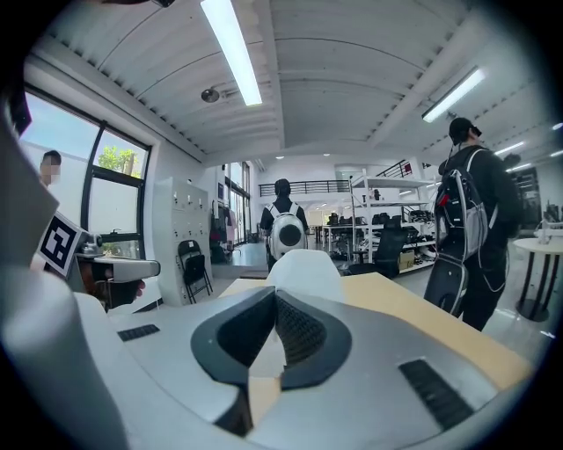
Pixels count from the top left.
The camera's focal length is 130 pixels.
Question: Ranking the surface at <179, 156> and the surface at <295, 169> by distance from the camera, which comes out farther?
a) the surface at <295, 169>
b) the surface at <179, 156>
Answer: a) the surface at <295, 169>

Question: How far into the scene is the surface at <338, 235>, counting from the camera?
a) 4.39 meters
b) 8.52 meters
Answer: a) 4.39 meters

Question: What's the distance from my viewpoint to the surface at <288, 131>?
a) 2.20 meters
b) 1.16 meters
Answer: a) 2.20 meters

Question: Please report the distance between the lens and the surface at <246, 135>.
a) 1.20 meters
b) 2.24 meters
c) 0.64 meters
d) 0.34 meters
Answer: b) 2.24 meters

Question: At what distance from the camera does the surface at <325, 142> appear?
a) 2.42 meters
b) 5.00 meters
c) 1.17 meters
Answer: a) 2.42 meters

